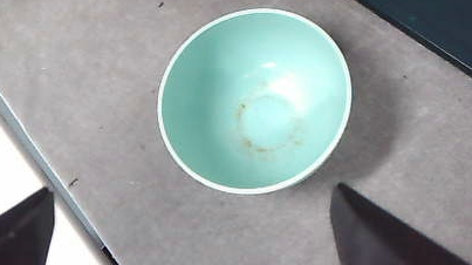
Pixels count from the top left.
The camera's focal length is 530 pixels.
Figure out whether the bowl located at (255, 101) lies left or right of the hand. right
Is the gripper going to be short of the bowl located at (255, 101) even after moving 60 cm in the direction it points? (yes/no) no
